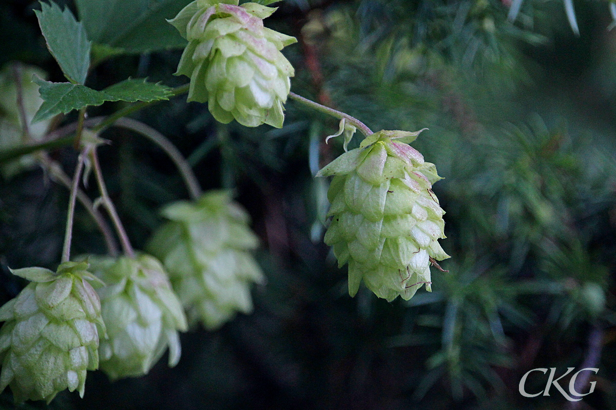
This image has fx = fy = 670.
[request] Is the hop cone near x=385, y=216 more than 0.55 inches wide, edge to edge?
[reply] yep
[request] Say the depth of the green leaf near x=91, y=96. [inches] Digits only.
[reply] 6.1
[request] What is the true length of the twisting stem near x=73, y=206, not its size in pixels, in inches? Digits only.
[reply] 1.1
